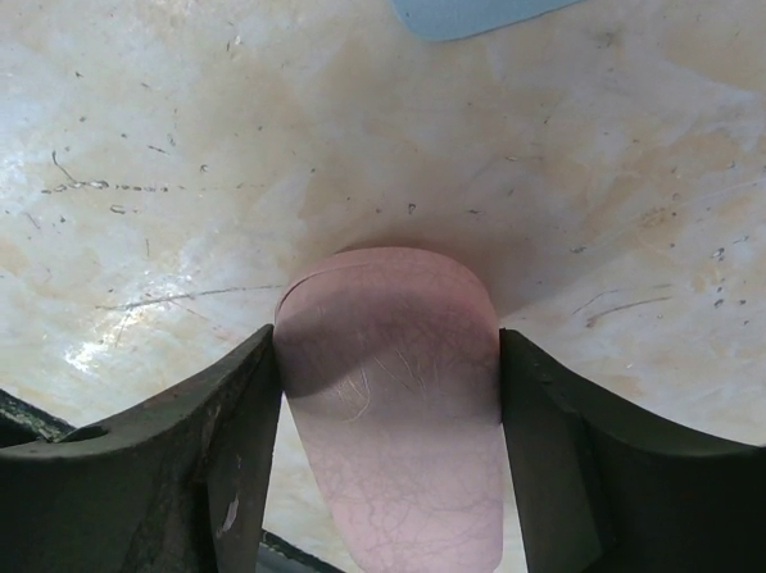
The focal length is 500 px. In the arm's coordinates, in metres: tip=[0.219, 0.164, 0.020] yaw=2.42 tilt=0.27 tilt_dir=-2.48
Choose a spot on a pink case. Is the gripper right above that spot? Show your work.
Pink case: pixel (391, 471)
Spot straight below the gripper: (397, 337)
Offset right in the image: about -0.003 m
Offset up in the image: about -0.024 m
Image right, in the arm's axes = (cos(yaw), sin(yaw)) = (cos(2.42), sin(2.42)) = (-0.751, 0.661)
Image up, in the arm's axes = (-sin(yaw), cos(yaw)) = (-0.661, -0.751)
Move = offset right * image right + offset up * image up = -0.003 * (-0.751, 0.661) + (-0.024) * (-0.661, -0.751) = (0.018, 0.016) m
Target = tip + move = (0.219, 0.164) + (0.018, 0.016) = (0.237, 0.180) m
Length of the move = sqrt(0.018^2 + 0.016^2) = 0.024 m
Lined up (within 0.02 m)? 0.024 >= 0.02, so no
